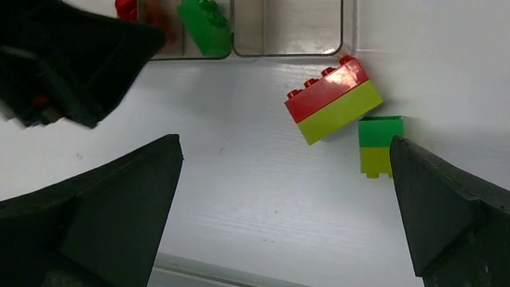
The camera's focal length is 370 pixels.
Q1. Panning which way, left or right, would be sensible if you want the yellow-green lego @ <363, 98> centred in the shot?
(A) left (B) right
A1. B

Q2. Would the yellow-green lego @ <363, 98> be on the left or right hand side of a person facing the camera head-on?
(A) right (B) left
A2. B

